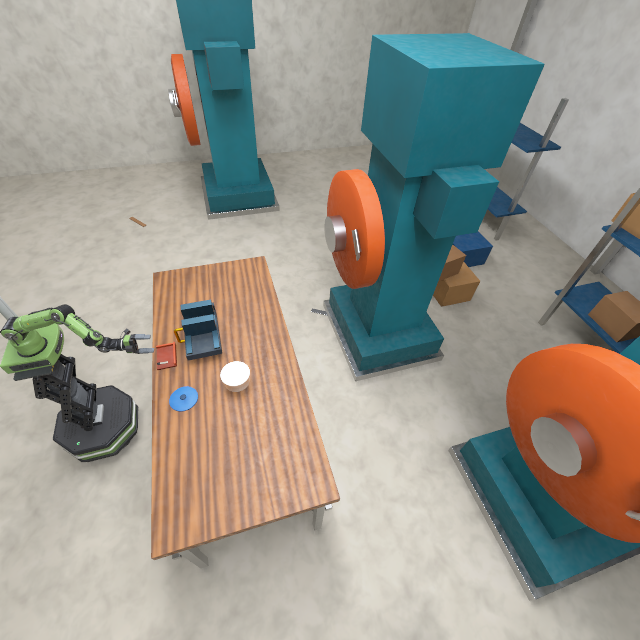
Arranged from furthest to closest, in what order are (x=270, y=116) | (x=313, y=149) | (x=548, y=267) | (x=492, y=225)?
(x=313, y=149) > (x=270, y=116) > (x=492, y=225) > (x=548, y=267)

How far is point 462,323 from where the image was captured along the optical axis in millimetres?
3808

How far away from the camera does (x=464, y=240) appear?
433.4 centimetres

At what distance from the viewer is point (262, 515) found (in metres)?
1.736

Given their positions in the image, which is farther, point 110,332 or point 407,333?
point 110,332

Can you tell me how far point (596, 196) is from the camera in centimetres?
436.0

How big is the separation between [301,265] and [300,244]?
0.418 metres

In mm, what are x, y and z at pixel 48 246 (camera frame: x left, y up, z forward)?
(3320, 899, 4371)

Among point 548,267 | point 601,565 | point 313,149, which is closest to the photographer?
point 601,565

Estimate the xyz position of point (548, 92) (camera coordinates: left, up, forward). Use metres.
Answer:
(-3.001, 2.988, 4.694)

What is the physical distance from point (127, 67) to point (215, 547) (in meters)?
5.916

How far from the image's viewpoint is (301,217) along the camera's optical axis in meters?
5.020

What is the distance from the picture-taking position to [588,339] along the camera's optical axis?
3.731 metres

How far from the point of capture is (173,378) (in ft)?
7.285

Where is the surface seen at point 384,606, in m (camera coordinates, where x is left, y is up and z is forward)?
(-0.399, -1.770, 2.209)

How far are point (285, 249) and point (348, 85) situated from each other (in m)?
3.389

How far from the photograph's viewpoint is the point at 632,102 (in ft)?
12.520

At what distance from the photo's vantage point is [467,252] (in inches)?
166.40

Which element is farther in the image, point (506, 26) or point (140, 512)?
point (506, 26)

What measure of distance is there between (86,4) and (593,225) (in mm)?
6813

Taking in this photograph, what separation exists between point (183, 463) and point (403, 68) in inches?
92.05

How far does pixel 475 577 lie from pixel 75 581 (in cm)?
253.8
